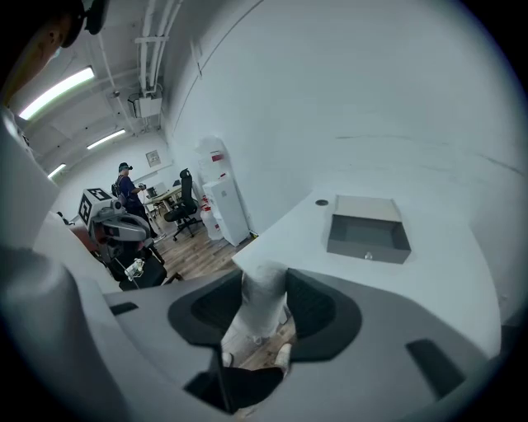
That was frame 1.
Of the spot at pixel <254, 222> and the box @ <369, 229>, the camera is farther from the spot at pixel <254, 222>.
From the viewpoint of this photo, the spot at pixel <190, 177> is 1.67 m away.
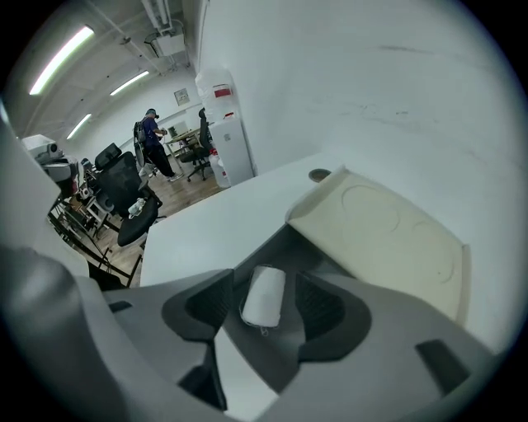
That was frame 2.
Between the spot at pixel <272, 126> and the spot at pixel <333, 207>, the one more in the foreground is the spot at pixel <333, 207>.
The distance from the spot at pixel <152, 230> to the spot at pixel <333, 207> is 0.39 m.
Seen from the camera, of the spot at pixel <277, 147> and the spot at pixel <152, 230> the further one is the spot at pixel <277, 147>.
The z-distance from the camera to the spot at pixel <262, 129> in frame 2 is 0.67 m.
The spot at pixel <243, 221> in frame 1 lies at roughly 1.43 m from the camera.
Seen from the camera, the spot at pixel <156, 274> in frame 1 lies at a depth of 0.69 m.
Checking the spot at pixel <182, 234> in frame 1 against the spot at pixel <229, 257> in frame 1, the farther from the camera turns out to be the spot at pixel <182, 234> in frame 1.
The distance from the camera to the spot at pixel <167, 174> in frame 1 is 3.01 m.
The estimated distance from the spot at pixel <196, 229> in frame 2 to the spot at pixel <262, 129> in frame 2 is 0.69 m.
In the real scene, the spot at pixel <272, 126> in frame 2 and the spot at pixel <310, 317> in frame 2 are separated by 0.70 m, point to point.
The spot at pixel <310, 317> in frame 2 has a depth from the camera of 0.07 m.
